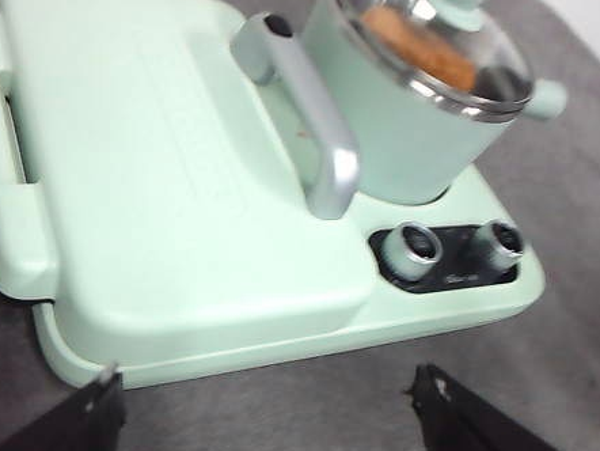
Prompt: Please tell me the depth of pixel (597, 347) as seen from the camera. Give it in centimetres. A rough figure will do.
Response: 53 cm

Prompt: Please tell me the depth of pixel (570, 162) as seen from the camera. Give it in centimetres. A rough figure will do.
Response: 73 cm

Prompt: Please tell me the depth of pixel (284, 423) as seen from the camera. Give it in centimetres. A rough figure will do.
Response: 35 cm

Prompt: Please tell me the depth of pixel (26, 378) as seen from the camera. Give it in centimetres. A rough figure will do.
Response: 30 cm

